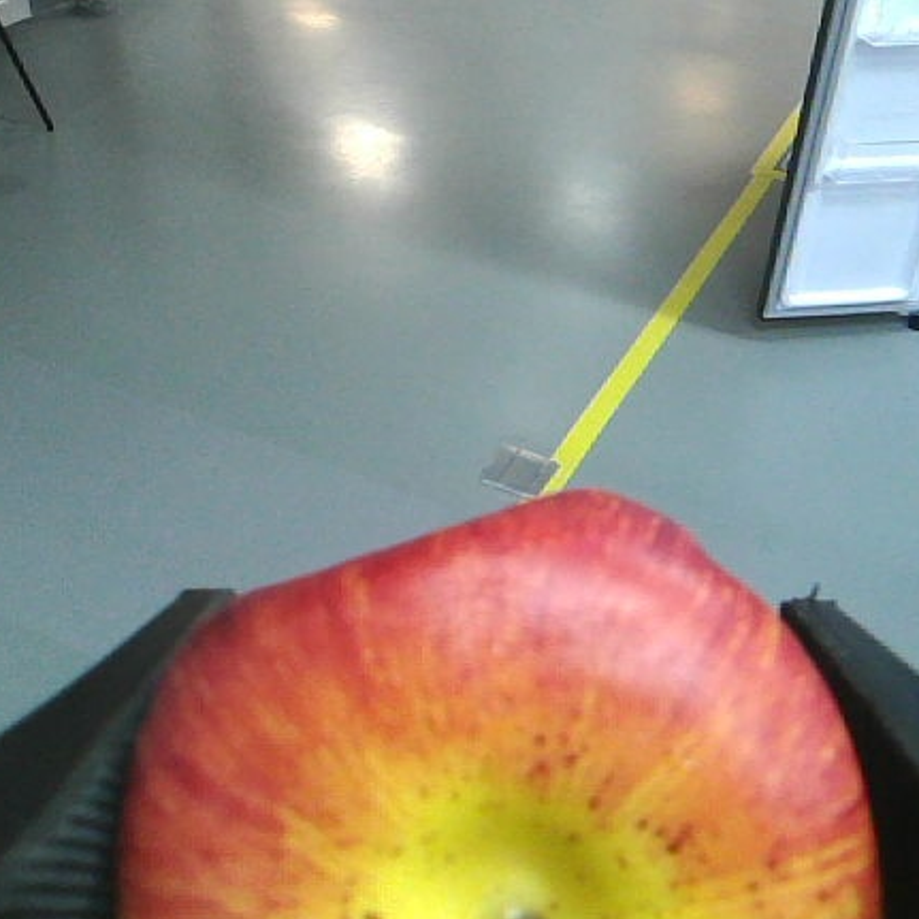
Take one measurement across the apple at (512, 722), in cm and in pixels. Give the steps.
Physical size ≈ 6.0 cm
Opposite edges: (146, 722), (843, 722)
Size in pixels = 843 - 146 = 697 px
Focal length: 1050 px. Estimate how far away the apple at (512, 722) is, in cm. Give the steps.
Depth = focal length × physical size / size in pixels = 1050 × 6.0 / 697 = 9.0 cm
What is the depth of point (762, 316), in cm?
224.6
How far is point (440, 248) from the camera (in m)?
2.525
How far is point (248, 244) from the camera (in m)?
2.508
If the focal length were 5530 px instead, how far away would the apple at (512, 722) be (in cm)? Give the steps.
Depth = focal length × physical size / size in pixels = 5530 × 6.0 / 697 = 47.6 cm
